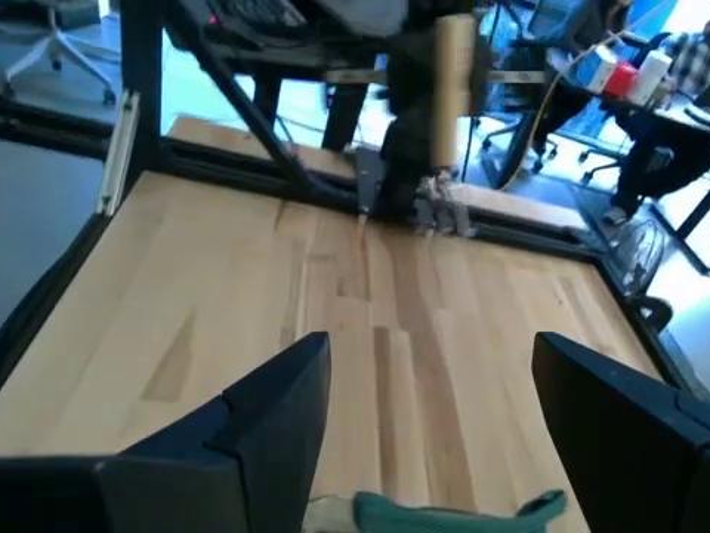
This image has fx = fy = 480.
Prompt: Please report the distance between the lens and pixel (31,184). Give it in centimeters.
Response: 181.8 cm.

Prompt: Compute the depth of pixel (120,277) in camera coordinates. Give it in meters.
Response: 0.523 m.

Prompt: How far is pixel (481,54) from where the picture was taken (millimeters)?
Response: 371 mm.

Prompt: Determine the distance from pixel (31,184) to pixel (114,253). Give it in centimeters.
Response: 158.2 cm.

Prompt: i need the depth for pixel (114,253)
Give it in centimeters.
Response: 54.7 cm.

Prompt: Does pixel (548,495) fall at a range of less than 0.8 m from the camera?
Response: Yes.

